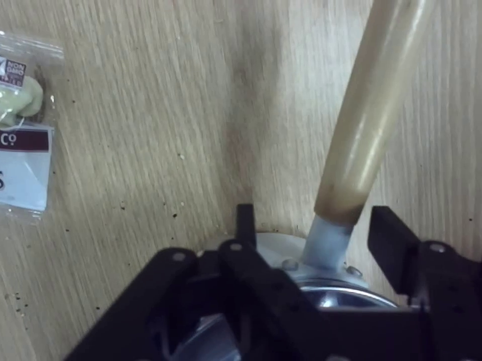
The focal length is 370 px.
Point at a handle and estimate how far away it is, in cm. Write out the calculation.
Position in the image: (397, 19)
Edge pixels: (343, 99), (397, 116)
Span in pixels = sqrt((397 - 343)^2 + (116 - 99)^2) = 57 px
Real span: about 2.4 cm
Distance from the camera = focal length * real span / span in pixels = 370 * 2.4 / 57 = 15.6 cm
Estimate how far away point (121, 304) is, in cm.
9.4
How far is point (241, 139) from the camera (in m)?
0.233
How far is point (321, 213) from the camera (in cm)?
17.2
